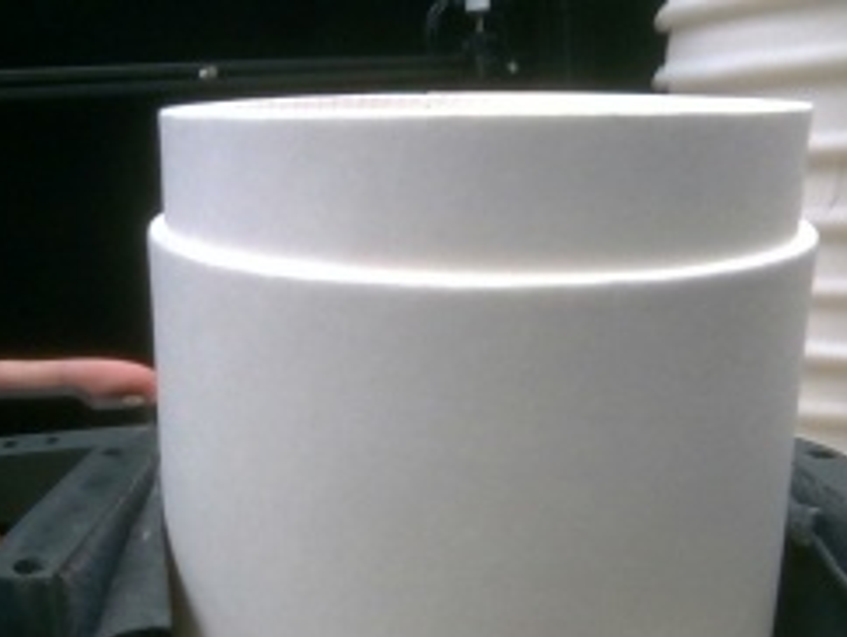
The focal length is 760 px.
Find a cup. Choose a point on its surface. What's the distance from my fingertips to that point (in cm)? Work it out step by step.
Where the fingertips would meet: at (444, 464), depth ≈ 11.2 cm
Cup: at (484, 488), depth ≈ 5.6 cm
Forward = object depth - fingertip depth = 5.6 - 11.2 = -5.6 cm
Right of the fingertips ≈ -0.1 cm
Down from the fingertips ≈ -0.2 cm
Straight-line distance = sqrt(forward^2 + right^2 + down^2) = sqrt((-5.6)^2 + (-0.1)^2 + (-0.2)^2) = 5.6 cm
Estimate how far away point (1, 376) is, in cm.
21.7
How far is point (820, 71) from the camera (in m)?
0.148
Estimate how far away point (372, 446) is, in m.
0.056
